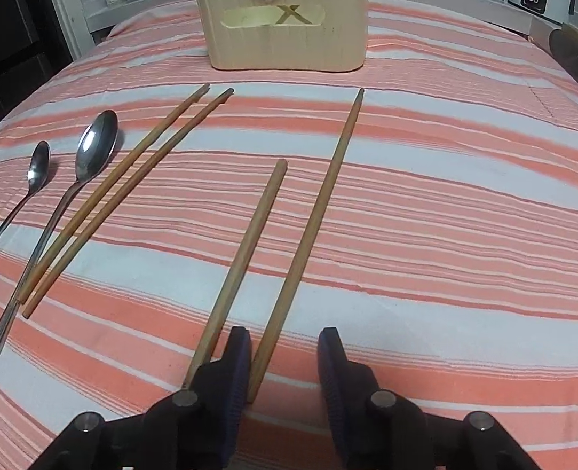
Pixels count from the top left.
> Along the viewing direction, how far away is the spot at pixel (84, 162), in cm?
20
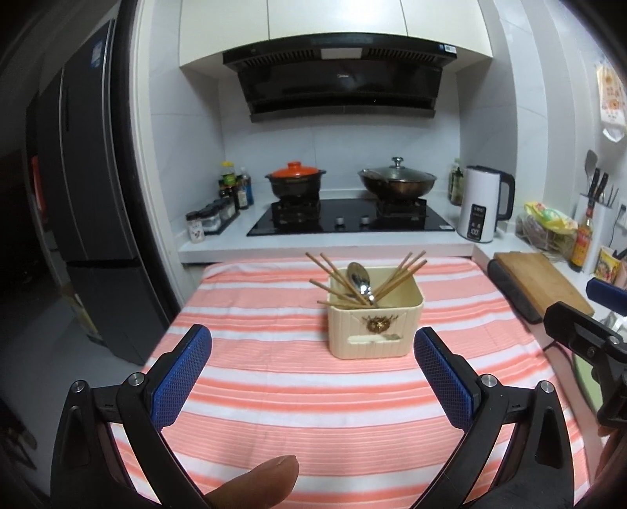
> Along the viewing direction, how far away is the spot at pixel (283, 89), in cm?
85
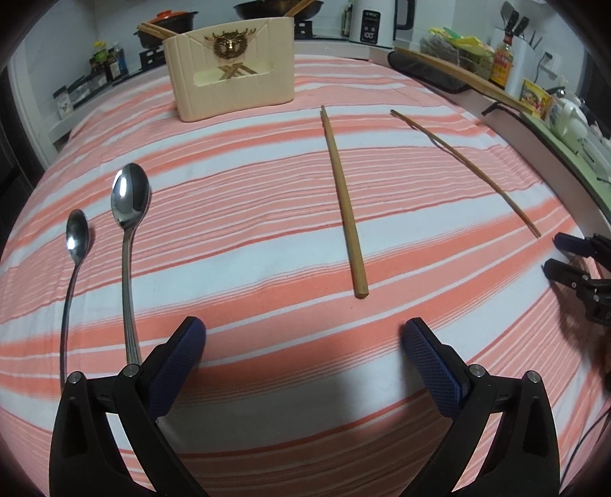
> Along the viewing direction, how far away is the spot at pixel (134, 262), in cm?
13
